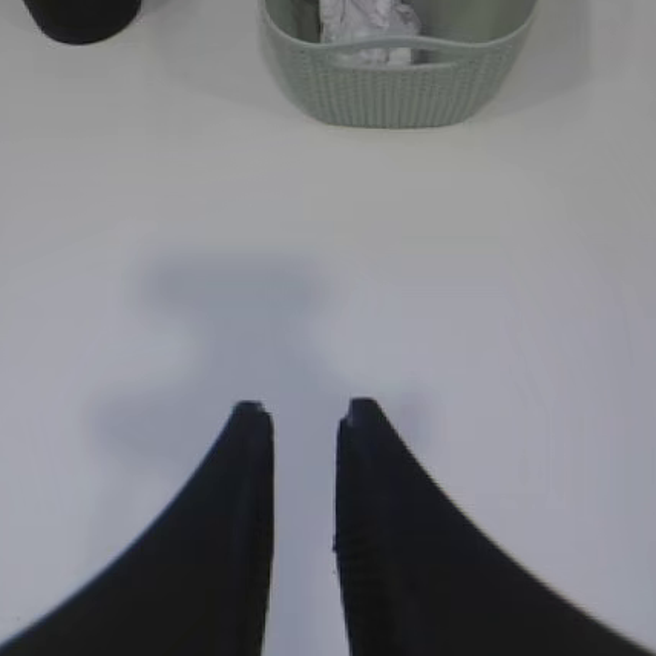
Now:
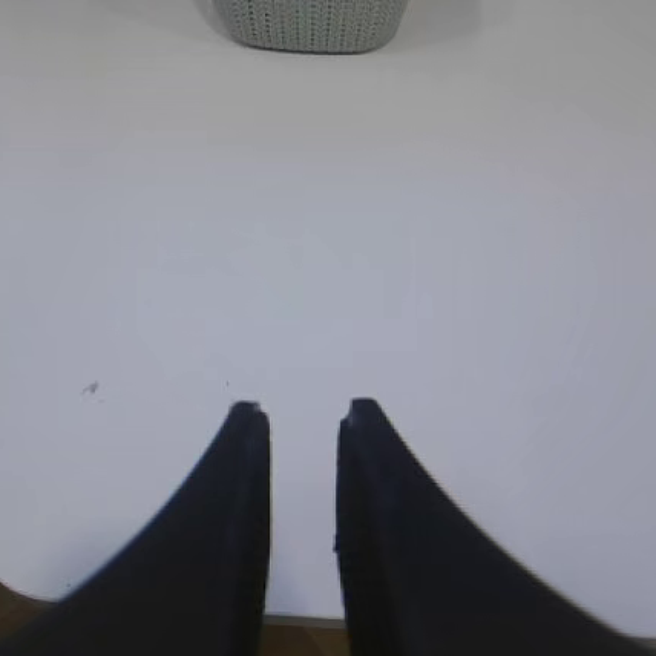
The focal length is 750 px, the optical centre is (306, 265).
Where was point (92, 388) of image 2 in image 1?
hidden
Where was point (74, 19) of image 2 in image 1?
[134, 93]
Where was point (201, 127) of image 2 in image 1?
[284, 242]
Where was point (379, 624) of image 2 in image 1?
on the gripper
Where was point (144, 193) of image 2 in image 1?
[233, 335]
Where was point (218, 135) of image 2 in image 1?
[303, 252]
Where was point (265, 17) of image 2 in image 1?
[347, 106]
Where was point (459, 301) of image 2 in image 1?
[573, 471]
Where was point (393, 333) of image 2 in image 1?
[504, 514]
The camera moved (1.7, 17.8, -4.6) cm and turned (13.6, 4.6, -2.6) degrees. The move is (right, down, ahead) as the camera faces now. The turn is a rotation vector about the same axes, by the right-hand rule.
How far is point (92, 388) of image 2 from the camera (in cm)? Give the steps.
Match in image 1: hidden, so can't triangulate
Depth by eye ≈ 36.7 cm
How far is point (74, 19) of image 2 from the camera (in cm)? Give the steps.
Match in image 1: (134, 93)
Lens distortion: small
Corrected for the turn = (134, 93) rotated by (-13.6, -4.6, 2.6) degrees = (79, 263)
Disparity in y = 263 − 19 = 244 px
Pixels from centre = 263 − 265 = -2 px
Depth = (focal length × move down − pixels from centre × move ahead) ÷ disparity = (750 × 17.8 − (-2) × (-4.6)) ÷ 244 = (13350 − 9.2) ÷ 244 = 13340.8 ÷ 244 = 54.7 cm
